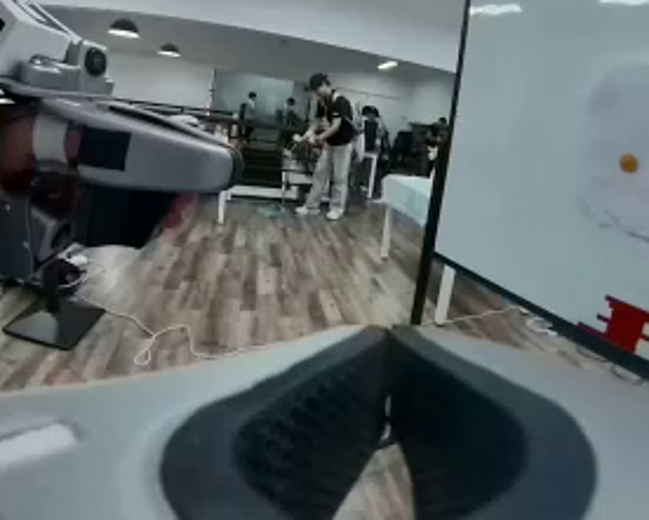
Taking 10 m as the threshold, is the point at (391, 158) beyond it from the camera? Answer yes or no.
No.
Give the depth of the point at (67, 144) relative to the camera.
0.17 m.
Is the point at (172, 340) nearer to the camera than the point at (302, 60), or the other way round?
The point at (172, 340).
What is the depth value of the point at (302, 217)?
4.11 m.
whats closer to the camera the point at (257, 50) or the point at (255, 24)
The point at (255, 24).
